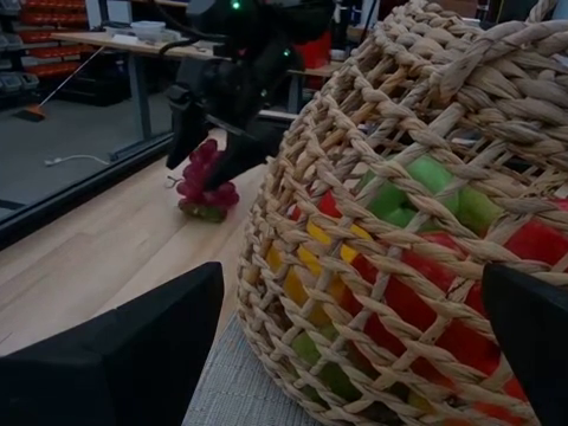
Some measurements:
Measure the gap from the fingertips to the tan wicker basket at (x=441, y=84). Roughly is fine. Tell me briefly.
Answer:
My estimate: 78 millimeters.
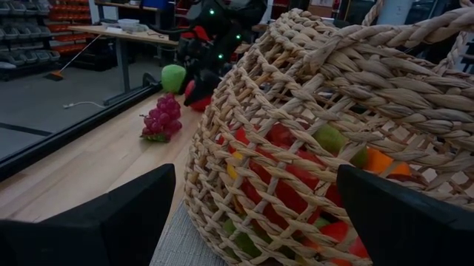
Measure the gap from the fingertips to the tan wicker basket at (x=309, y=60). Roughly is fine. Tell me briefly.
Answer:
My estimate: 81 millimeters.
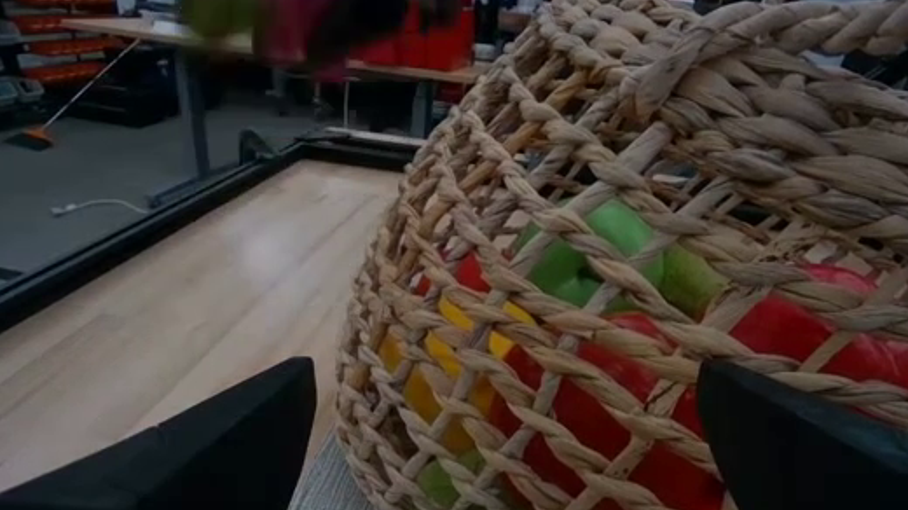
Measure the gap from the fingertips to the tan wicker basket at (x=653, y=109). Roughly is fine. Tell me briefly.
Answer:
My estimate: 74 millimeters.
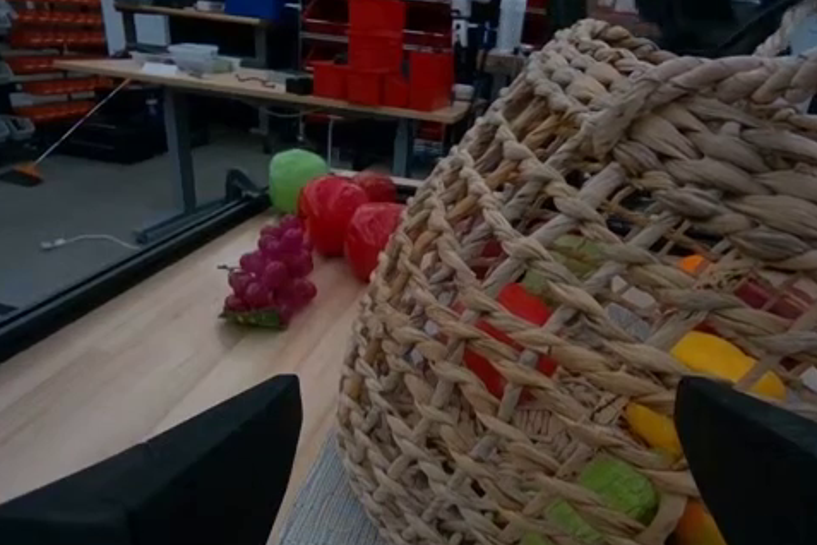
Measure the gap from the fingertips to the red round fruit at (x=372, y=225). Roughly is fine. Tell me briefly.
Answer:
My estimate: 437 millimeters.
